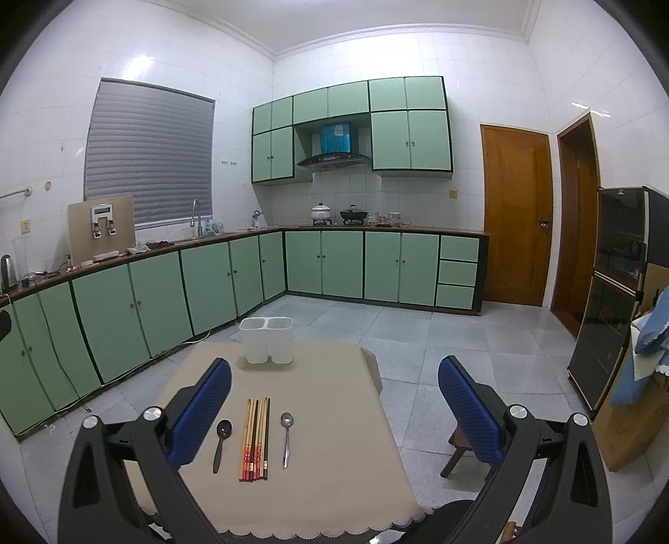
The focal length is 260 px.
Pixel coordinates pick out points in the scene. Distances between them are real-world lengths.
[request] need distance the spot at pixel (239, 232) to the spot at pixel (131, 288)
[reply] 1.181 metres
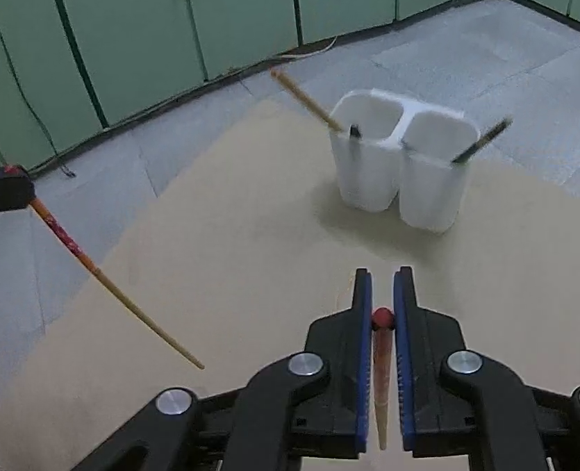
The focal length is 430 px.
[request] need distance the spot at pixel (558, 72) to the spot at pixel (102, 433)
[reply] 1.931 metres
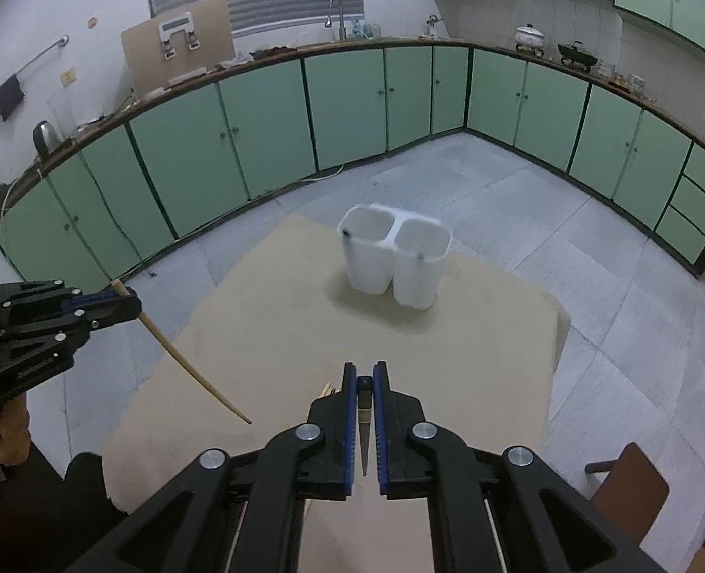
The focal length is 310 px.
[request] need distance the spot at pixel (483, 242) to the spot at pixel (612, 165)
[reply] 1.171 metres
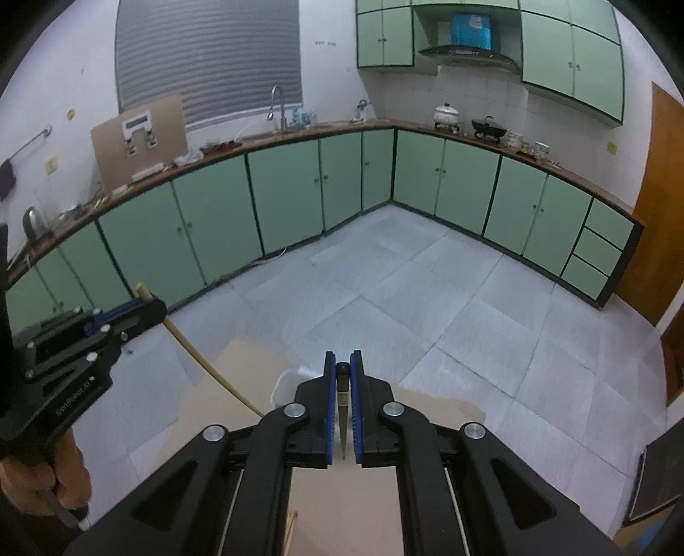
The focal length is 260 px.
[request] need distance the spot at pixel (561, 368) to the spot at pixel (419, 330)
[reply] 0.879 metres
